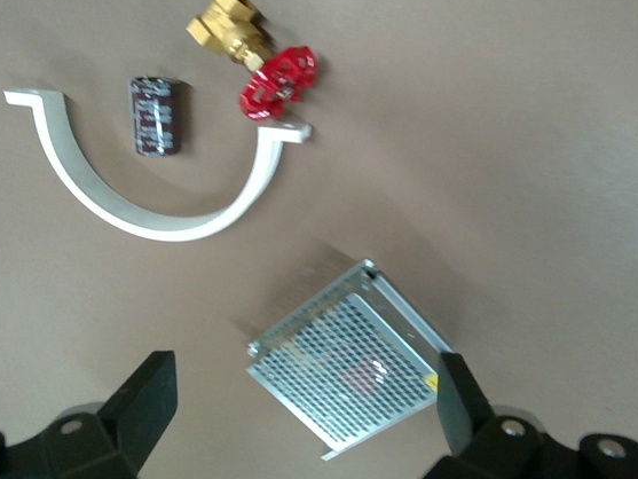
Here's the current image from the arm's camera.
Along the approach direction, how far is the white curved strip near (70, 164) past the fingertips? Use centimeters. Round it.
15 centimeters more.
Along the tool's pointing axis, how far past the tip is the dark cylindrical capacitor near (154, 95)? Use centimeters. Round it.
Estimated 11 centimeters.
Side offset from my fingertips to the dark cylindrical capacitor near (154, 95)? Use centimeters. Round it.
From here, 10 centimeters left.
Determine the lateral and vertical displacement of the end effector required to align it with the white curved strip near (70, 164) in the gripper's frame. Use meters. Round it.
You'd move 0.17 meters left and 0.08 meters up.
